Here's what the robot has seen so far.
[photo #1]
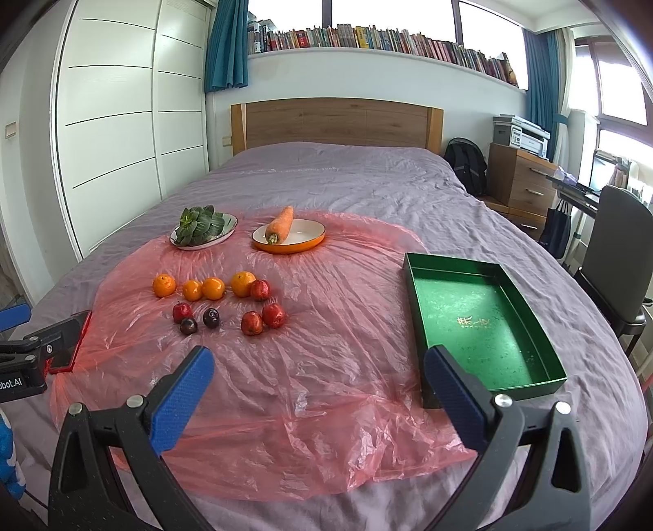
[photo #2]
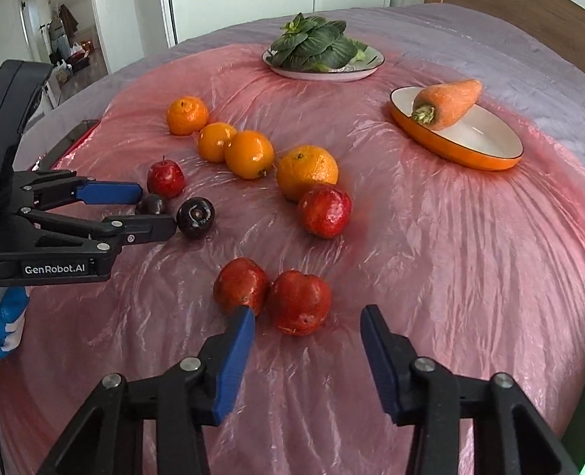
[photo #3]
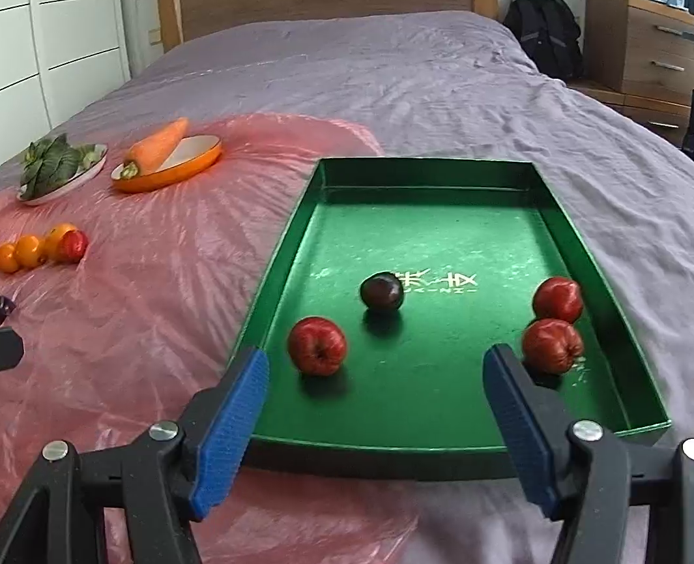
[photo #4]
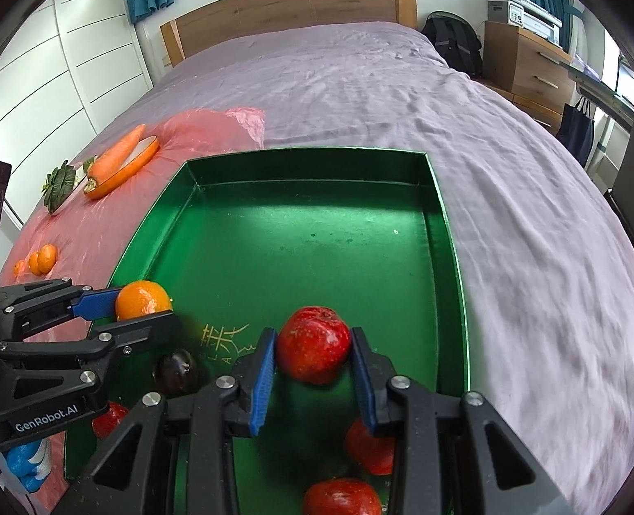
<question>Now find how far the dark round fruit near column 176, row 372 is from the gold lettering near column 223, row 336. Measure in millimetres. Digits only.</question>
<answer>37</answer>
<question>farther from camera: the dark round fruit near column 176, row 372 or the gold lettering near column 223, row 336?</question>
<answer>gold lettering</answer>
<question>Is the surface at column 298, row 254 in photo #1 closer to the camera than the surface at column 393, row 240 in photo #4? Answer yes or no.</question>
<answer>no</answer>
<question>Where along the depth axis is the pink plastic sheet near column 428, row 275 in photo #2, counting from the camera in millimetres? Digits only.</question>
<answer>147</answer>
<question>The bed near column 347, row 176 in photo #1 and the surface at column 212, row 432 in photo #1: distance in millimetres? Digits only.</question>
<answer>1109</answer>
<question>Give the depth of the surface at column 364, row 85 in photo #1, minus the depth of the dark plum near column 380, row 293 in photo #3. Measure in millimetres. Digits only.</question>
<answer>1153</answer>
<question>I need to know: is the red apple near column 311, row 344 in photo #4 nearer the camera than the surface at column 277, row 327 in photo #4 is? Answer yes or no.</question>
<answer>yes</answer>
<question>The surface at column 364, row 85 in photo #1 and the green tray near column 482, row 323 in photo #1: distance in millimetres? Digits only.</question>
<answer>1780</answer>
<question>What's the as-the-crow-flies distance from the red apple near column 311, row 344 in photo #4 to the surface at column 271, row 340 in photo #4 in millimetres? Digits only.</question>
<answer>20</answer>
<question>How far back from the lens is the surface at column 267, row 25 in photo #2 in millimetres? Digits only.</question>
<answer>535</answer>
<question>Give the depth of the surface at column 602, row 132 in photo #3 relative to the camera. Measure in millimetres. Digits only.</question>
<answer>494</answer>
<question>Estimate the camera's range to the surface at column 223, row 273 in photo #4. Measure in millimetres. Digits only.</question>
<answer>164</answer>
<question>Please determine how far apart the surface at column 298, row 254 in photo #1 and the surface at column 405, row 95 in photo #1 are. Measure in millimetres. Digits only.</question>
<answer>1660</answer>
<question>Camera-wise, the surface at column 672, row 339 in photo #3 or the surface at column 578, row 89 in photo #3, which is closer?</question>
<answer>surface at column 672, row 339 in photo #3</answer>
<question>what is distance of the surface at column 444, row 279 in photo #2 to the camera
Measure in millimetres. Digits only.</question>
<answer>145</answer>
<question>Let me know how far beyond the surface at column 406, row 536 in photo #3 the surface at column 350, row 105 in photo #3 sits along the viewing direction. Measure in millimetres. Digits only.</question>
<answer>527</answer>
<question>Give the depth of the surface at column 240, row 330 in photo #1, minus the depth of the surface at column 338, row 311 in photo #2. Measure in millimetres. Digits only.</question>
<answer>197</answer>
